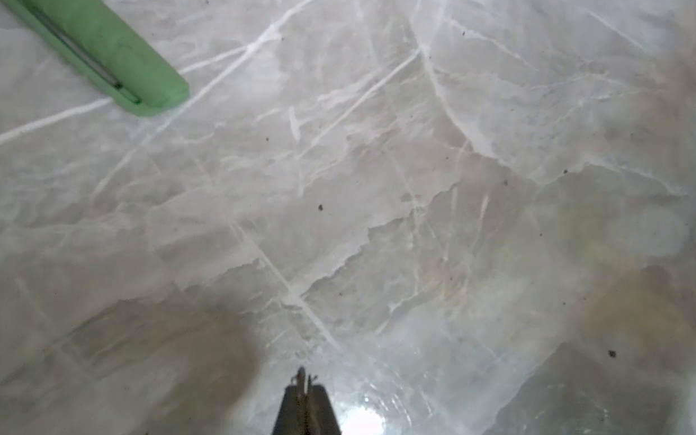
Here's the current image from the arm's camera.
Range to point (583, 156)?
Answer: Roughly 19.5 centimetres from the viewpoint.
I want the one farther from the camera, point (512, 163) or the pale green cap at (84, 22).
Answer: It's point (512, 163).
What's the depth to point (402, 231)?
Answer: It's roughly 14.3 centimetres from the lens.
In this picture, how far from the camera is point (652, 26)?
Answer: Roughly 23.6 centimetres from the viewpoint.
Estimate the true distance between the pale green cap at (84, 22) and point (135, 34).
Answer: Best guess: 1.3 centimetres.
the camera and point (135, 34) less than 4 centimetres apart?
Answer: Nope
